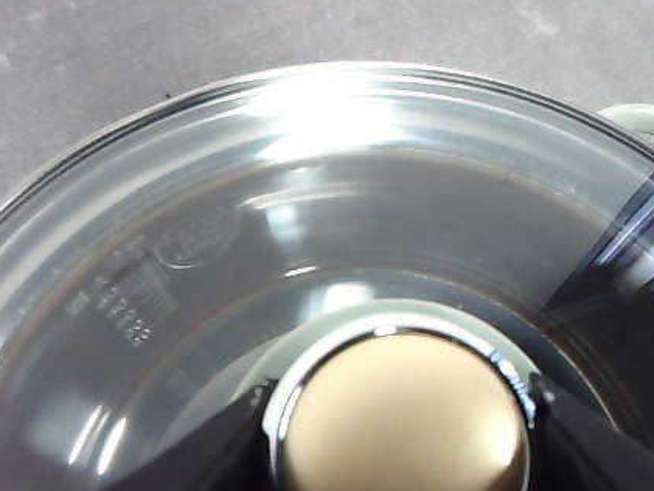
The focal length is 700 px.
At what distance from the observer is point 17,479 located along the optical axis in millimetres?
187

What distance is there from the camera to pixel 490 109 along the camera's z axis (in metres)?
0.20

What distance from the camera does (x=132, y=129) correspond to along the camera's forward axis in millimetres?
195

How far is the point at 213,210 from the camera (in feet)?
0.67

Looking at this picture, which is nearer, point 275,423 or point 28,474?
point 275,423

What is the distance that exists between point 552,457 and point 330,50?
0.32 meters

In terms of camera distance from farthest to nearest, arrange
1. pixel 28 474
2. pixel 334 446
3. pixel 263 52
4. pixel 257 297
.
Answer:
pixel 263 52, pixel 257 297, pixel 28 474, pixel 334 446

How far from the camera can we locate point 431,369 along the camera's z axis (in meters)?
0.10

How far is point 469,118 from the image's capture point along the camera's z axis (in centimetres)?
19.9

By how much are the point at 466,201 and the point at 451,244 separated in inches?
0.56

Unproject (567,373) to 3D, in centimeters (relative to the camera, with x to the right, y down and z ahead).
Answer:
(7.2, 3.8, 20.4)

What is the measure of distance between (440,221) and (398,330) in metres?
0.11

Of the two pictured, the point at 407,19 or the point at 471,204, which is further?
the point at 407,19

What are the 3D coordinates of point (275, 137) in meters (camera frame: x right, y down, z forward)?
(-0.014, -0.030, 0.201)

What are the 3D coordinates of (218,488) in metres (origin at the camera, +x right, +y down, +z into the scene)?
(-0.014, 0.032, 0.094)

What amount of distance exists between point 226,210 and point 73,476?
0.08 metres

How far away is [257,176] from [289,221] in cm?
1.6

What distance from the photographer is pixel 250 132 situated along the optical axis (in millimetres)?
200

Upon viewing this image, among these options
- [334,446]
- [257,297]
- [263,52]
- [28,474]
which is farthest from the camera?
[263,52]

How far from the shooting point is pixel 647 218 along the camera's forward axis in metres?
0.19

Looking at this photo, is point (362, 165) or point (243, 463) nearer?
point (243, 463)

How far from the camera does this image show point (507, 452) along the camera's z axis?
0.10 metres

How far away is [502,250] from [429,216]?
0.02 metres
